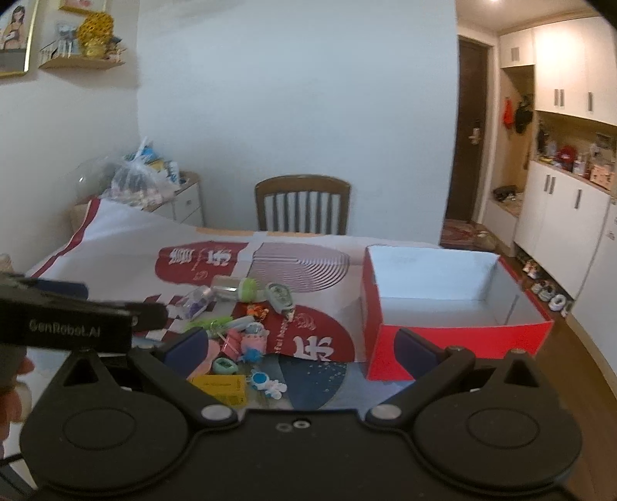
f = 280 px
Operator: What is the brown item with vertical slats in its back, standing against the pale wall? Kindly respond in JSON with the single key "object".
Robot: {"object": "chair"}
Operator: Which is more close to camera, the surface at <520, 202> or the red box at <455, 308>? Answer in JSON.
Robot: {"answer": "red box at <455, 308>"}
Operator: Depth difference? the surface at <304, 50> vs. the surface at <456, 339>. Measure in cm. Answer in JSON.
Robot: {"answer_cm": 73.8}
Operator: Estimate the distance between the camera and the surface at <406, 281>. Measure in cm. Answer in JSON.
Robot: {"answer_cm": 51.6}
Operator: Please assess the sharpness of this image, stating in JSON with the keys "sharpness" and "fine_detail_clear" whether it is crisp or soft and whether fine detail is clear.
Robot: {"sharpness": "soft", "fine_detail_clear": false}
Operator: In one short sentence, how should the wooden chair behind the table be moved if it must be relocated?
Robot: Grasp it firmly by its sturdy frame and lift it rather than dragging it across the floor.
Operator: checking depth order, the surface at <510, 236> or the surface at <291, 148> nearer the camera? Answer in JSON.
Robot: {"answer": "surface at <291, 148>"}
